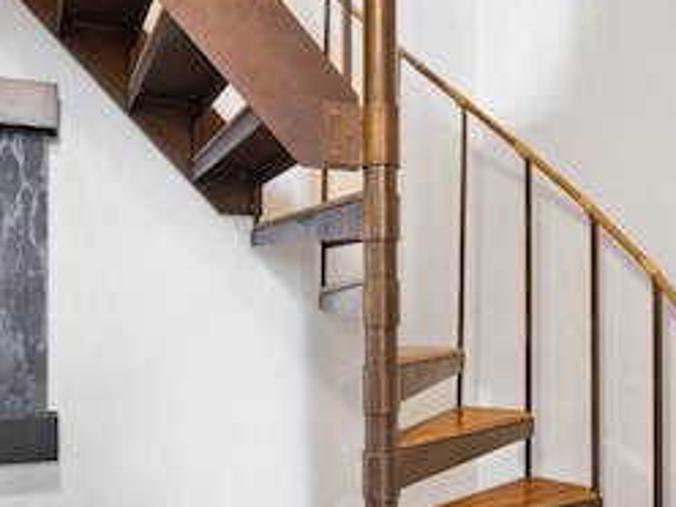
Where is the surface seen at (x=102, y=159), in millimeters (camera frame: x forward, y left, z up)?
(2539, 803, 308)

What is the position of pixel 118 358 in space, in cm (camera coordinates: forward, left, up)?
(250, 76, -37)

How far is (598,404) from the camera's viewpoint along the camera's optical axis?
94.7 inches

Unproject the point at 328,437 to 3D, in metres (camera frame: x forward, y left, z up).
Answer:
(2.78, 0.04, -0.73)

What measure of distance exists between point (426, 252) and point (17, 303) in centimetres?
159

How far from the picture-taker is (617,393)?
2391 mm

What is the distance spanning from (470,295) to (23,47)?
192 cm

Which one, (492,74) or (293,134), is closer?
(293,134)

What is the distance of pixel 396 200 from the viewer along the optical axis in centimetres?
191

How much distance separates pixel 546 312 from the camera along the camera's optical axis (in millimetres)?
2746

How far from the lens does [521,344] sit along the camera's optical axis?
2868 millimetres

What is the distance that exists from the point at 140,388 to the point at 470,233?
4.89 ft

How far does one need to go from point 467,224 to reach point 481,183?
0.58 ft

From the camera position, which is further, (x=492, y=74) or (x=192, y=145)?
(x=492, y=74)

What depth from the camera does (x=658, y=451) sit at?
7.04ft

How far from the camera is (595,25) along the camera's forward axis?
8.59 feet

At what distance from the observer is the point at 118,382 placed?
2.50m

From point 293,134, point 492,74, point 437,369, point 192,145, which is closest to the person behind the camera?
point 293,134

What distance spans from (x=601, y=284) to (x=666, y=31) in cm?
81

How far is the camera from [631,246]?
2208 millimetres

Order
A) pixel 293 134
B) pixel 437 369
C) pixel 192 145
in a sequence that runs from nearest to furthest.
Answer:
1. pixel 293 134
2. pixel 437 369
3. pixel 192 145

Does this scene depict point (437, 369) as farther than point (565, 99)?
No

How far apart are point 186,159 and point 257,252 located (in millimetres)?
418
